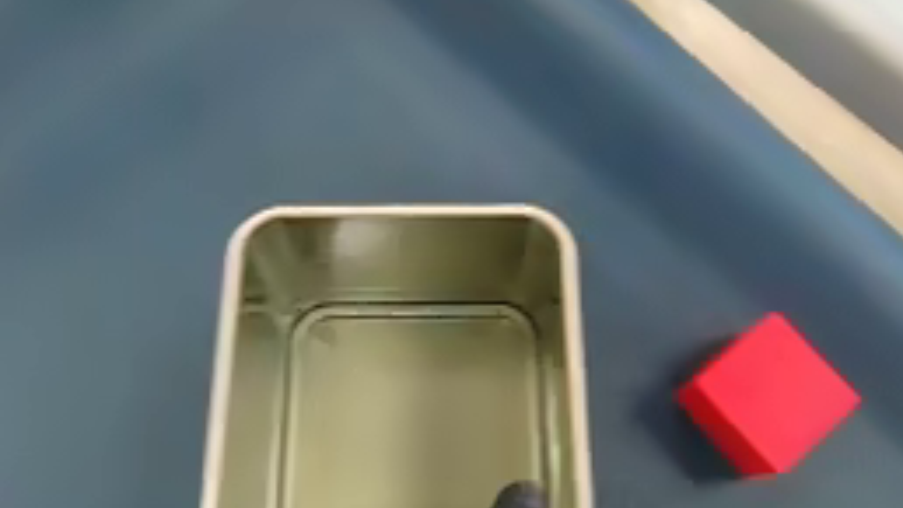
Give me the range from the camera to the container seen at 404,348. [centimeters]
22.1
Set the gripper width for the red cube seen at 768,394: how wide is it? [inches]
1.3
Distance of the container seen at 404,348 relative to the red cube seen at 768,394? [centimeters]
9.2
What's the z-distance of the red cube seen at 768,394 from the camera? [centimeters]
21.5
